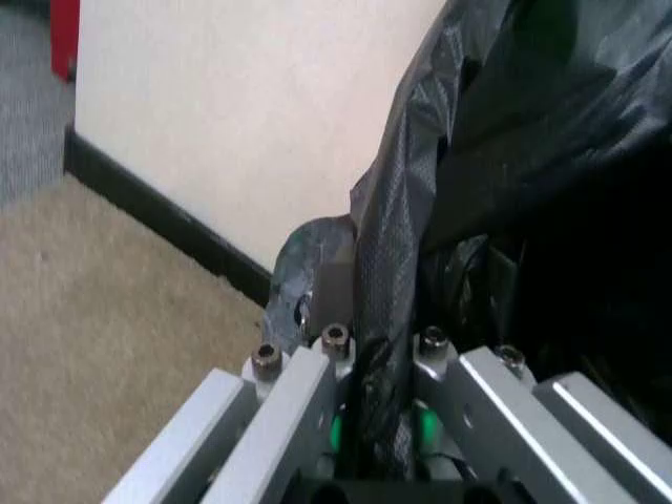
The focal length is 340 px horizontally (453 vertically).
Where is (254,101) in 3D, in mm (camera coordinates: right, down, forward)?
(-98, -144, 427)

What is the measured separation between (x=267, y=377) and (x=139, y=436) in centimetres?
35.3

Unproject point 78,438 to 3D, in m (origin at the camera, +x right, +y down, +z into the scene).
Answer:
(-0.253, 0.137, 0.336)

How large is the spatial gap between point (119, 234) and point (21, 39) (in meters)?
0.432

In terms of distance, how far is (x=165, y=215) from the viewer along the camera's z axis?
516 millimetres

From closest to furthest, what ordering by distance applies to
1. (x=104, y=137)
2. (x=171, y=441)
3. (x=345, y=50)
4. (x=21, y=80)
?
(x=171, y=441), (x=345, y=50), (x=104, y=137), (x=21, y=80)

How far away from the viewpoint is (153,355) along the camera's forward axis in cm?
41.8

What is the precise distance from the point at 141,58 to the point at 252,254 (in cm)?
24.1

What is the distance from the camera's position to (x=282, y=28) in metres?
0.388

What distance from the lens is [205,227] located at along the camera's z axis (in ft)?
1.695

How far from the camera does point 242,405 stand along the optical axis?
0.257ft

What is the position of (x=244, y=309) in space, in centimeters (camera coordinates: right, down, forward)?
(-13.7, 6.3, 52.7)

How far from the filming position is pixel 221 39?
0.407 meters

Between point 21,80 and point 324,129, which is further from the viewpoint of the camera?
point 21,80

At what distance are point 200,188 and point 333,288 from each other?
0.438 m

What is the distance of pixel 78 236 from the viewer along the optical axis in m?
0.463

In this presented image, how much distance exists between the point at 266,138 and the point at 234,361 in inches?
9.06

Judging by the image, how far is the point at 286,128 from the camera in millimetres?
432

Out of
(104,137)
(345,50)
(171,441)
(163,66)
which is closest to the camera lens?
(171,441)

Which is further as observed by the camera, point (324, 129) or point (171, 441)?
point (324, 129)

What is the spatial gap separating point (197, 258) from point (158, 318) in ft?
0.335

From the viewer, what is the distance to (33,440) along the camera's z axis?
1.046 feet

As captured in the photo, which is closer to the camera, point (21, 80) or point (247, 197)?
point (247, 197)
